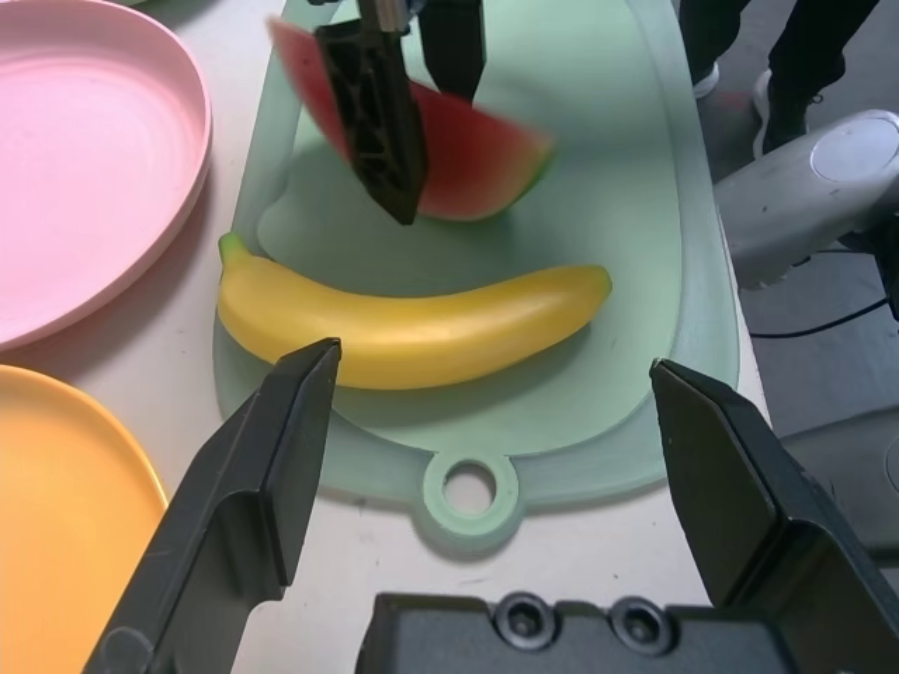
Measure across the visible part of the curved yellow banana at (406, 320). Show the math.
Real size ≈ 12.4 cm
Opposite edges: (218, 304), (571, 335)
Size in pixels = √((571 - 218)² + (335 - 304)²) = 354 px
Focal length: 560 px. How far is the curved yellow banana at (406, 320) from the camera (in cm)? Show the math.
Distance from the camera = focal length · real size / size in pixels = 560 · 12.4 / 354 = 19.6 cm
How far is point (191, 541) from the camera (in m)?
0.071
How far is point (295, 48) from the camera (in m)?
0.181
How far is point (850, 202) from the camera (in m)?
0.414
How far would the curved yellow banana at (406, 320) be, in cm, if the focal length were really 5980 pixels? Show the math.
Distance from the camera = focal length · real size / size in pixels = 5980 · 12.4 / 354 = 209.5 cm
